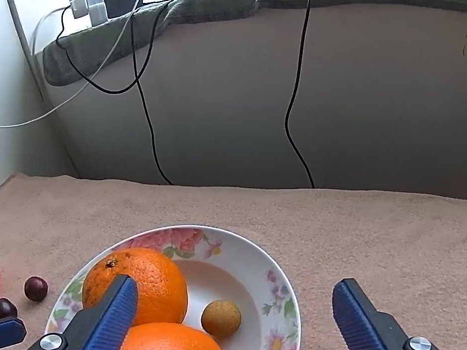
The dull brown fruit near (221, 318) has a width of 25 mm.
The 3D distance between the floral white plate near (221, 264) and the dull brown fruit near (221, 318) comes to 47 mm.
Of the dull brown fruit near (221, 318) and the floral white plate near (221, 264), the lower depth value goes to the dull brown fruit.
